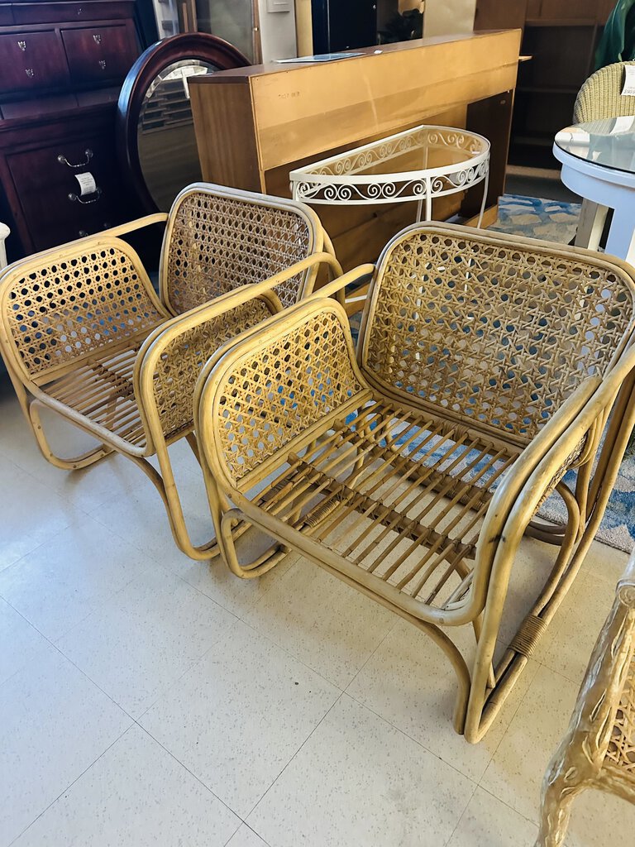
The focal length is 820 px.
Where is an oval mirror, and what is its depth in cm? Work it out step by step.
Pixel: (166, 115)
Endpoints: (142, 207), (189, 34)
Size in the image = sqrt((189 - 142)^2 + (207 - 34)^2) = 179 px
Actual size: about 70.0 cm
Depth = focal length * actual size / size in the image = 820 * 70.0 / 179 = 320.7 cm
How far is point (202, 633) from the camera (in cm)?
200.7
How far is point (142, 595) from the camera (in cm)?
209.9
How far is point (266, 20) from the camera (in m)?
3.936
